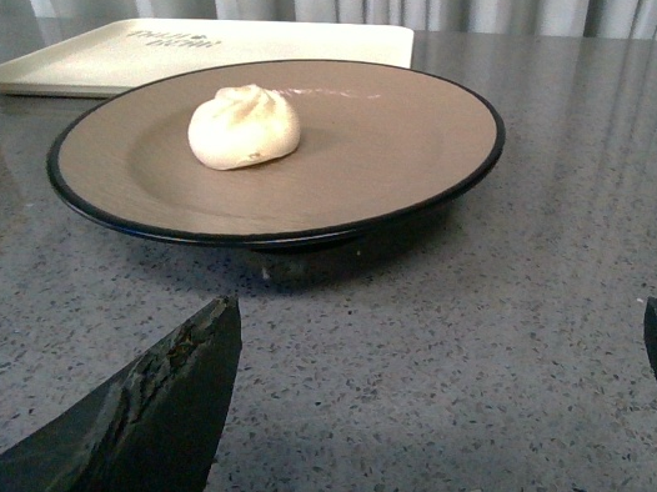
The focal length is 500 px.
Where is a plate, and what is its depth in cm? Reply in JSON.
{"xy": [397, 140], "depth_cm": 29.2}
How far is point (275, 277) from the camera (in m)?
0.222
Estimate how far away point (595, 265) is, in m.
0.235
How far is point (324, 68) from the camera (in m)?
0.339
